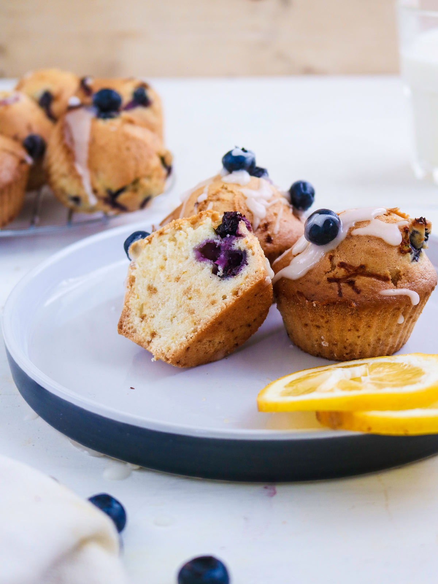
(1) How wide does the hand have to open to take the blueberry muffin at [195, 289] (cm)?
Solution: about 6.6 cm
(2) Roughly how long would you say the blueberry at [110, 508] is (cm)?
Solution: about 1.4 cm
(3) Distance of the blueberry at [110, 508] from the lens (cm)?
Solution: about 33.1 cm
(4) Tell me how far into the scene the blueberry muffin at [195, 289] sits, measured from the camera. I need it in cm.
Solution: about 40.8 cm
